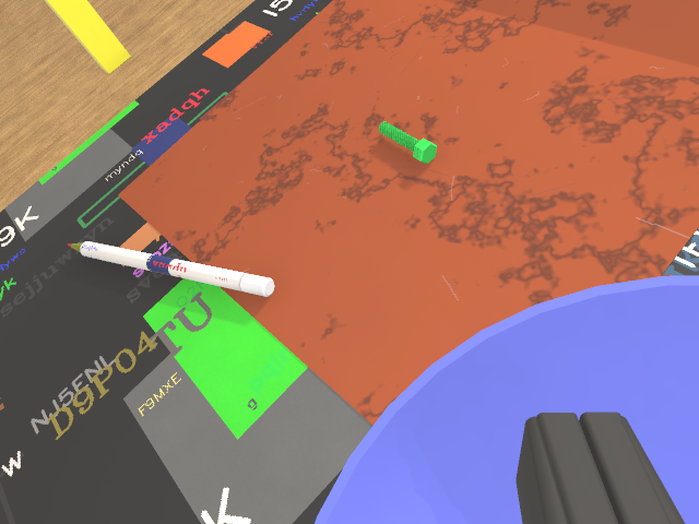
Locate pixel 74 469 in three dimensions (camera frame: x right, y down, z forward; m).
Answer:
(-0.111, 0.084, 0.234)

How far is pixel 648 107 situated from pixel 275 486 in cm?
20.8

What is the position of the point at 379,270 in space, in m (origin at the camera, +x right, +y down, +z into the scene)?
(0.012, 0.003, 0.234)

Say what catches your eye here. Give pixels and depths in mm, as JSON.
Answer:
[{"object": "pen", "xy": [178, 268], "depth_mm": 266}, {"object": "bolt", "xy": [410, 142], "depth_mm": 259}]

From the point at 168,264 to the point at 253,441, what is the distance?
0.100m

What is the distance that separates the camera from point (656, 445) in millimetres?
156

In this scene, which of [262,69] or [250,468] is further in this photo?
[262,69]

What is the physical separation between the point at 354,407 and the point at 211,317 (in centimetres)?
8.5

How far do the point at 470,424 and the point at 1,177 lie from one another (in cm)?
225.0

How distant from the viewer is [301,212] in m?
0.270

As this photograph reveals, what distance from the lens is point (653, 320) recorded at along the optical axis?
152 millimetres

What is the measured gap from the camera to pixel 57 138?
2024 millimetres

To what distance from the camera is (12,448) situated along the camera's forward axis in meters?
0.252

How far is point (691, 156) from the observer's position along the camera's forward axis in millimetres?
212

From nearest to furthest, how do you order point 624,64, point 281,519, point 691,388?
point 691,388, point 281,519, point 624,64

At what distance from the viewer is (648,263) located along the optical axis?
19.5cm

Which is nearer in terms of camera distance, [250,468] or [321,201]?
[250,468]

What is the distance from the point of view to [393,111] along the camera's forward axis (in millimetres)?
286
